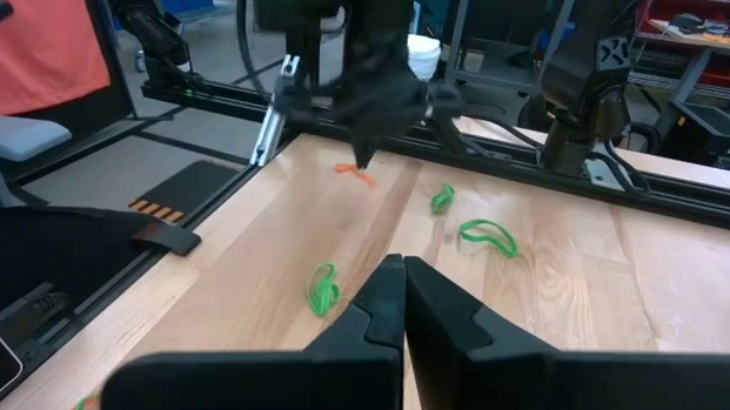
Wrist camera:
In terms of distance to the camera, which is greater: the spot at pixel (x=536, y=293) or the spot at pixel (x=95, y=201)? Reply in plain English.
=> Of the spot at pixel (x=536, y=293) and the spot at pixel (x=95, y=201), the more remote from the camera is the spot at pixel (x=95, y=201).
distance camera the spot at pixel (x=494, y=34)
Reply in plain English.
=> The spot at pixel (x=494, y=34) has a depth from the camera of 2.41 meters.
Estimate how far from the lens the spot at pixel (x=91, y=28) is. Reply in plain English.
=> The z-distance from the camera to the spot at pixel (x=91, y=28) is 1.86 meters.
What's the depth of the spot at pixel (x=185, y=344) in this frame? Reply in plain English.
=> The spot at pixel (x=185, y=344) is at a depth of 0.27 meters.
